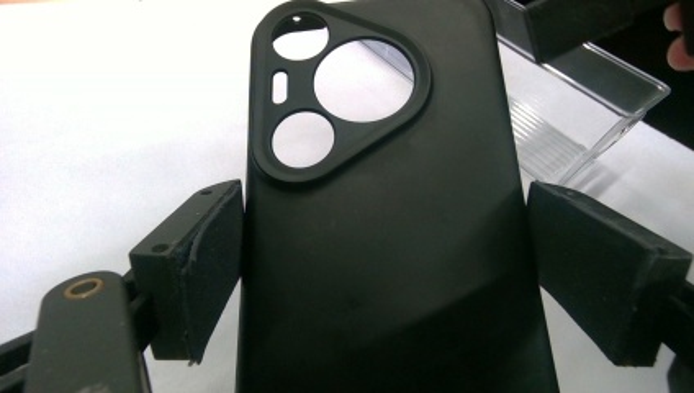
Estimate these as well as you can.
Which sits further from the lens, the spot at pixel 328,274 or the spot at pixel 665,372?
the spot at pixel 665,372

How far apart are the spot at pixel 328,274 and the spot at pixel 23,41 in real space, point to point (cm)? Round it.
approx. 29 centimeters

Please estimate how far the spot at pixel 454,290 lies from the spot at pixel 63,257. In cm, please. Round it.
approx. 16 centimeters

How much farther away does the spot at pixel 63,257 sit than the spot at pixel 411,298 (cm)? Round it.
approx. 7 centimeters

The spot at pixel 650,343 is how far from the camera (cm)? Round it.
approx. 6 centimeters

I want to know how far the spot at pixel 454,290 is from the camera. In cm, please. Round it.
approx. 8 centimeters

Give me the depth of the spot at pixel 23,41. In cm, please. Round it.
approx. 24 centimeters

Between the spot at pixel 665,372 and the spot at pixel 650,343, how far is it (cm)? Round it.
approx. 18 centimeters

